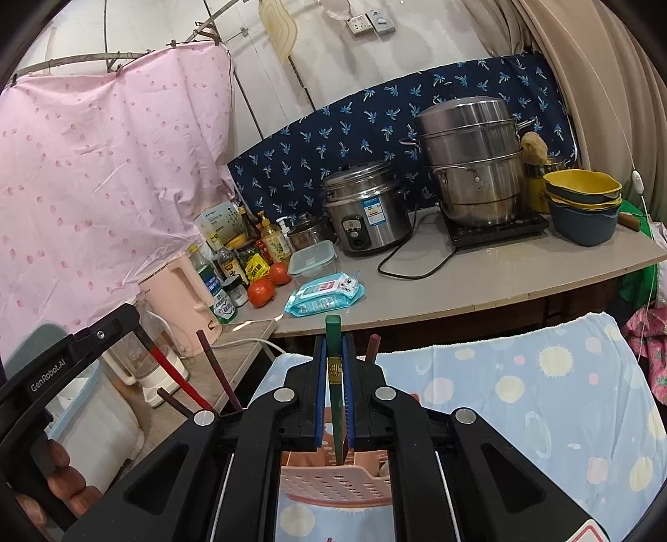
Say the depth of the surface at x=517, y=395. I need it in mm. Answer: The depth is 262 millimetres.
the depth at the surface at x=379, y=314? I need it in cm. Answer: Somewhere near 52.0 centimetres.
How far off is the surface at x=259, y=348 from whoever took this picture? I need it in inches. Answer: I'd estimate 21.4 inches.
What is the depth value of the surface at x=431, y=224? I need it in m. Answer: It's 0.841 metres away.
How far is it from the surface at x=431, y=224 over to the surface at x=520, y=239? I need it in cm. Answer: Around 34.9 centimetres.
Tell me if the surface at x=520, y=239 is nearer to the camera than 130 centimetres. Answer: Yes.
